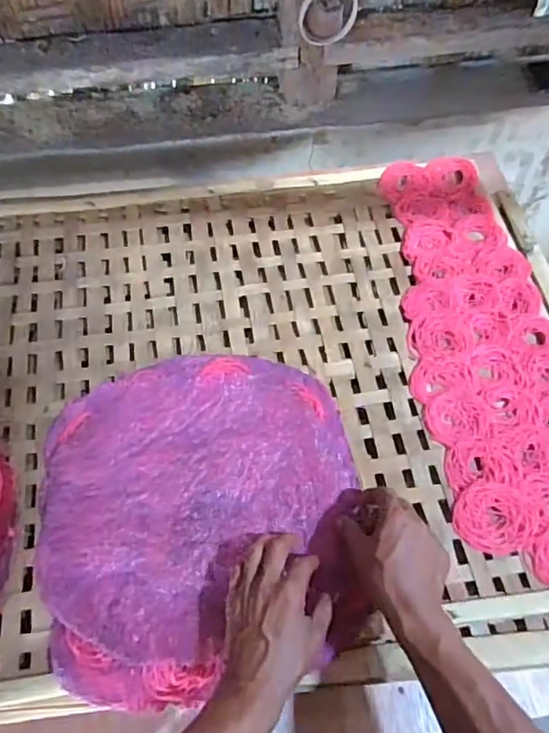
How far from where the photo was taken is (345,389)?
2.262 ft

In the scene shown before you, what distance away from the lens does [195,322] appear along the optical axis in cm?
72.7

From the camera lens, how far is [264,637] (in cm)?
49.3

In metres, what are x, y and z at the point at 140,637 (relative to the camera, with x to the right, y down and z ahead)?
(-0.129, 0.260, 0.555)

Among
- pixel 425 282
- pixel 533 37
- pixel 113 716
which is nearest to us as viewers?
pixel 113 716

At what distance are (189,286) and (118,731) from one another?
0.50 m

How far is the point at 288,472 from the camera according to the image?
63.9 centimetres

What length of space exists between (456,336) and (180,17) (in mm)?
617

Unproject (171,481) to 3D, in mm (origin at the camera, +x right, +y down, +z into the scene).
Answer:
(-115, 127, 632)

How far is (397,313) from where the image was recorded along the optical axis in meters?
0.73

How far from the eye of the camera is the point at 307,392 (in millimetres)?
682

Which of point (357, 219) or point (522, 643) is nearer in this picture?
point (522, 643)

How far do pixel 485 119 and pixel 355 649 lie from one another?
2.754ft

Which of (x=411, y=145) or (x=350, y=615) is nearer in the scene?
(x=350, y=615)

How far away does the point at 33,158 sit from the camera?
33.81 inches

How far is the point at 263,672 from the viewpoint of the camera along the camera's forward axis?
1.566 feet

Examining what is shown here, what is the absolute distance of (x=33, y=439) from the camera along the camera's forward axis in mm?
654

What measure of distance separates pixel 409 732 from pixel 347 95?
0.88 m

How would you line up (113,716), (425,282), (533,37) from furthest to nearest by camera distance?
(533,37)
(425,282)
(113,716)

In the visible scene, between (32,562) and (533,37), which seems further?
(533,37)

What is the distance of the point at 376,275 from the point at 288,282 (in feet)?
0.39

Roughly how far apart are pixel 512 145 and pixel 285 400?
676 millimetres

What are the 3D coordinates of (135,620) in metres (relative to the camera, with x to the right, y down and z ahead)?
(-0.137, 0.248, 0.564)
